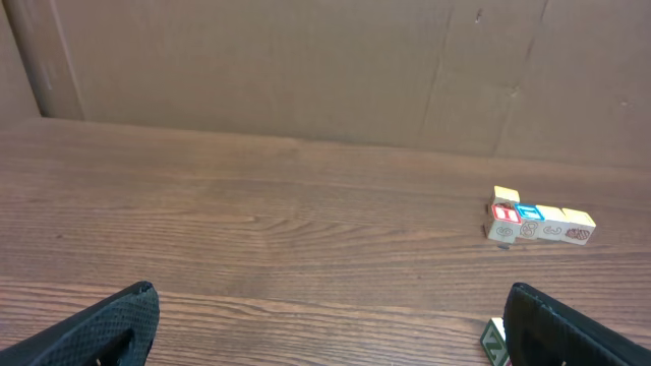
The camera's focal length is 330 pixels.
To point the jaws dead-on at the green-bordered cube, how much should they move horizontally and vertically in the gripper's own frame? Roughly is fine.
Right 13 centimetres, down 17 centimetres.

